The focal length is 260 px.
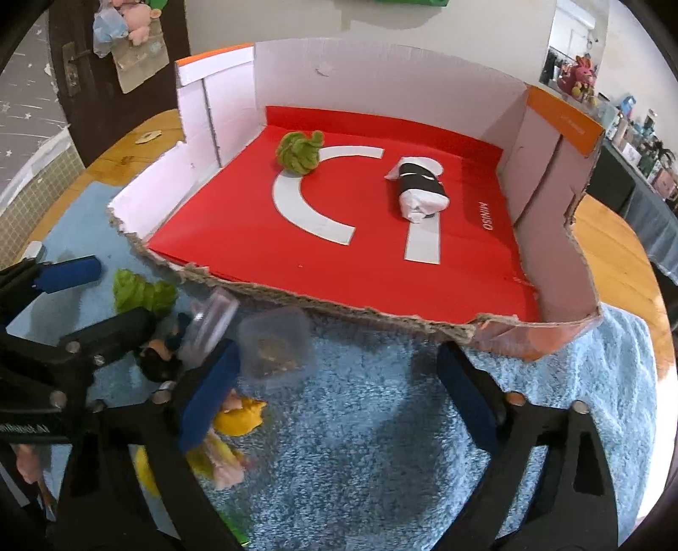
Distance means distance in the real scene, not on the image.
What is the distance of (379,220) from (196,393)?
145 millimetres

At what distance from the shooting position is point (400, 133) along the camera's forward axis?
0.759 ft

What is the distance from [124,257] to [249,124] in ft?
0.60

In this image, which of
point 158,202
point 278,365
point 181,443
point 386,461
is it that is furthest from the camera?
point 158,202

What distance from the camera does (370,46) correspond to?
0.567ft

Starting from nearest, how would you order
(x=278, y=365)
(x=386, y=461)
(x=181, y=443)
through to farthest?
(x=181, y=443)
(x=386, y=461)
(x=278, y=365)

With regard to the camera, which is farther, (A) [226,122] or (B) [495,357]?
(A) [226,122]

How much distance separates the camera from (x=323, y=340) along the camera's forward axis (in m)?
0.12

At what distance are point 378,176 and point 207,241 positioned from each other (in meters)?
0.14

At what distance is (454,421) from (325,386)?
6.3 cm

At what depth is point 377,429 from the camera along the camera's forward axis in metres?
0.10

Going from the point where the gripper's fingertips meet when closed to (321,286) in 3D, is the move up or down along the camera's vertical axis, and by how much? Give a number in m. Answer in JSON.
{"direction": "up", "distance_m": 0.028}

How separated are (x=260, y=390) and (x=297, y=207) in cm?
12.0

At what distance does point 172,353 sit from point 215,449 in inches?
2.10

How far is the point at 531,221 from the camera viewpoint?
0.501 ft

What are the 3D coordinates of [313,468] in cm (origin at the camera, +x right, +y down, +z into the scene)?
(-1.0, 8.4, 8.8)

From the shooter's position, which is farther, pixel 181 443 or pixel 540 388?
pixel 540 388

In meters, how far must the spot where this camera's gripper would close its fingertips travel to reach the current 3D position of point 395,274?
0.05

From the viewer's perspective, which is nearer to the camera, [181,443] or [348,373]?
[181,443]

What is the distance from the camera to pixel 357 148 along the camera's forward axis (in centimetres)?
23.1

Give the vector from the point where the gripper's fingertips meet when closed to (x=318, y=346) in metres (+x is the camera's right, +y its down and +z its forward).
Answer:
(-0.010, 0.000, -0.008)

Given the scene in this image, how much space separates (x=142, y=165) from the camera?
248 millimetres

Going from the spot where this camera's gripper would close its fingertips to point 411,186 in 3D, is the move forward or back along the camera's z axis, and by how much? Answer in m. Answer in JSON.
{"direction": "forward", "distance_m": 0.036}

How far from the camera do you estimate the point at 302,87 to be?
8.58 inches

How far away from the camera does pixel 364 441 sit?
9.5 centimetres

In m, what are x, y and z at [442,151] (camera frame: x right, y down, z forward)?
(0.106, -0.120, 0.229)

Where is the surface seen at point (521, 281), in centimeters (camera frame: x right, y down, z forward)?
(11.4, 0.7, 13.3)
